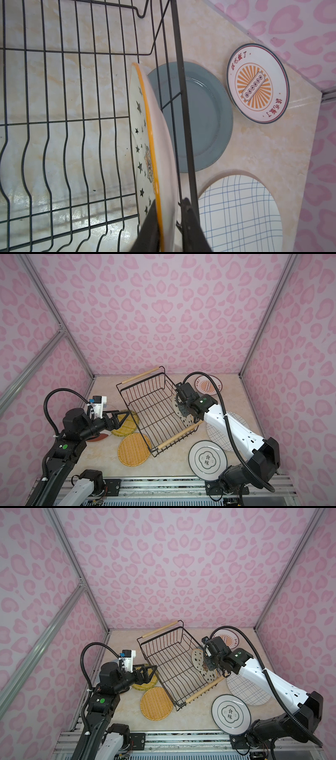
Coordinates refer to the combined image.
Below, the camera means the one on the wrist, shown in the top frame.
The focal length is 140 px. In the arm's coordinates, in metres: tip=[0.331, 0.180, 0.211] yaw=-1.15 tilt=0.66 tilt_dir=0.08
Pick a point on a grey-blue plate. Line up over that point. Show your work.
Grey-blue plate: pixel (206, 122)
Spot straight below the gripper: (169, 207)
Error right in the image ≈ 0.139 m
Error up in the image ≈ 0.093 m
Image right, in the arm's axes = (cos(yaw), sin(yaw)) = (cos(-1.15), sin(-1.15)) = (0.408, -0.913)
Image up, in the arm's axes = (-sin(yaw), cos(yaw)) = (0.913, 0.408)
Move = error right * image right + error up * image up = 0.139 * (0.408, -0.913) + 0.093 * (0.913, 0.408) = (0.142, -0.089) m
Goal = tip + move = (0.331, 0.180) + (0.142, -0.089) = (0.473, 0.091) m
Distance to move = sqrt(0.142^2 + (-0.089)^2) = 0.168 m
Lined up before moving (within 0.02 m)? 0.168 >= 0.02, so no
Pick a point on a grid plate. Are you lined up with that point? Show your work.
Grid plate: pixel (240, 213)
Spot straight below the gripper: (169, 207)
Error right in the image ≈ 0.223 m
Error up in the image ≈ -0.104 m
Image right, in the arm's axes = (cos(yaw), sin(yaw)) = (cos(-1.15), sin(-1.15)) = (0.408, -0.913)
Image up, in the arm's axes = (-sin(yaw), cos(yaw)) = (0.913, 0.408)
Move = error right * image right + error up * image up = 0.223 * (0.408, -0.913) + (-0.104) * (0.913, 0.408) = (-0.004, -0.246) m
Goal = tip + move = (0.331, 0.180) + (-0.004, -0.246) = (0.327, -0.066) m
Distance to move = sqrt((-0.004)^2 + (-0.246)^2) = 0.246 m
Lined up (within 0.02 m)? 0.246 >= 0.02, so no
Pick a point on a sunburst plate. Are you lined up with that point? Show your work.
Sunburst plate: pixel (257, 83)
Spot straight below the gripper: (169, 207)
Error right in the image ≈ 0.298 m
Error up in the image ≈ 0.200 m
Image right, in the arm's axes = (cos(yaw), sin(yaw)) = (cos(-1.15), sin(-1.15)) = (0.408, -0.913)
Image up, in the arm's axes = (-sin(yaw), cos(yaw)) = (0.913, 0.408)
Move = error right * image right + error up * image up = 0.298 * (0.408, -0.913) + 0.200 * (0.913, 0.408) = (0.304, -0.190) m
Goal = tip + move = (0.331, 0.180) + (0.304, -0.190) = (0.635, -0.010) m
Distance to move = sqrt(0.304^2 + (-0.190)^2) = 0.358 m
Lined up (within 0.02 m)? 0.358 >= 0.02, so no
